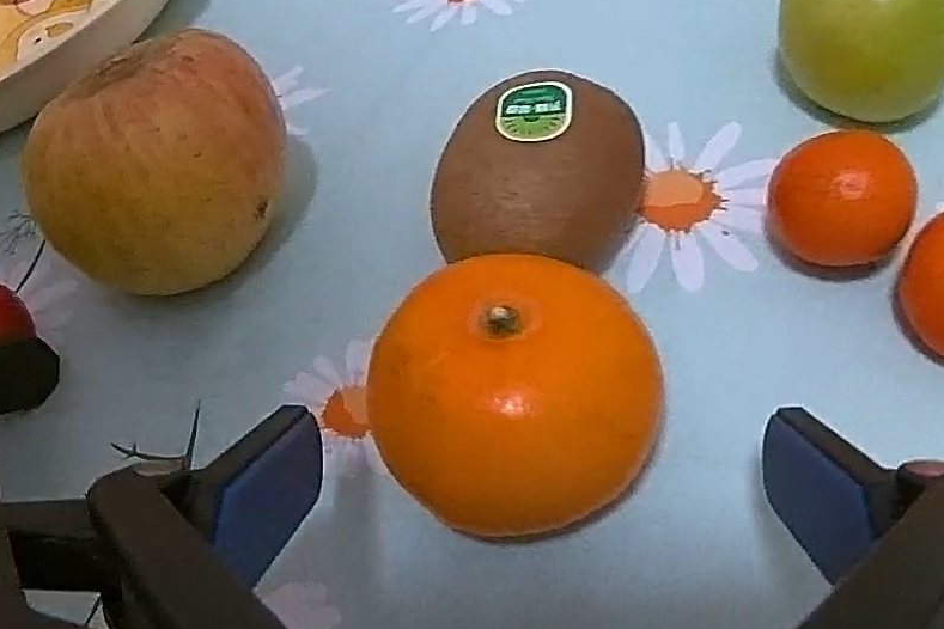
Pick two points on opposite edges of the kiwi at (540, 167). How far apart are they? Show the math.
Physical size ~ 5.0 cm
Edge pixels: (438, 161), (644, 175)
Apparent size = sqrt((644 - 438)**2 + (175 - 161)**2) = 206 px
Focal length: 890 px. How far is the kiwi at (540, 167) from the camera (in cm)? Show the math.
Depth = focal length * physical size / apparent size = 890 * 5.0 / 206 = 21.6 cm
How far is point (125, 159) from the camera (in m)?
0.19
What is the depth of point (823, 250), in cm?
20.3
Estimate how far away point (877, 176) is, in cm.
19.6
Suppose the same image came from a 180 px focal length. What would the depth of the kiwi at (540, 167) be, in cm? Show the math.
Depth = focal length * physical size / apparent size = 180 * 5.0 / 206 = 4.4 cm
